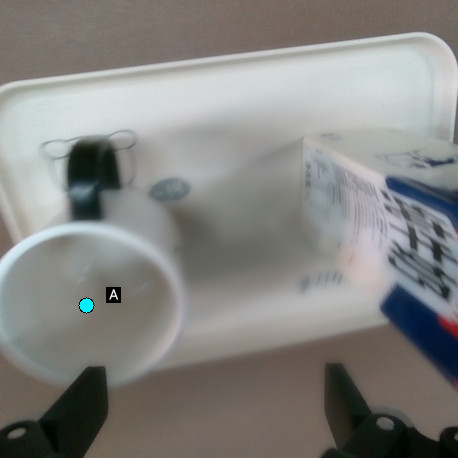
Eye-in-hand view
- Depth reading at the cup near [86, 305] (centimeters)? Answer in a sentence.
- It's roughly 24.2 centimeters from the lens.
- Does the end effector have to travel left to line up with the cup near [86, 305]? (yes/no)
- yes
